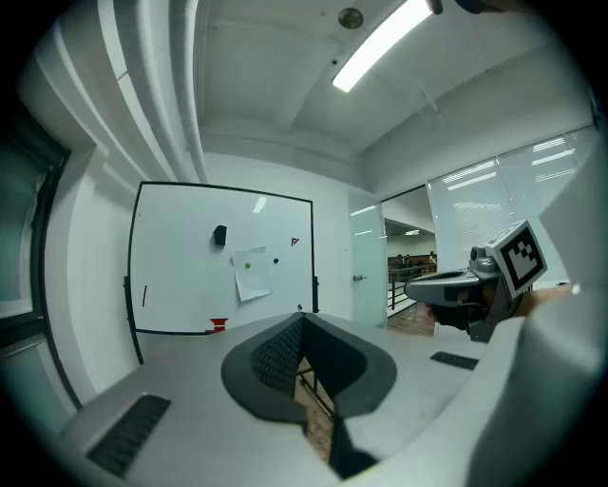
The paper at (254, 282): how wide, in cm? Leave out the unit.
19.7
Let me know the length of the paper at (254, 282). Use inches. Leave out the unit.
11.6
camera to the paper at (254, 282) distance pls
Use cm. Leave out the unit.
83.9
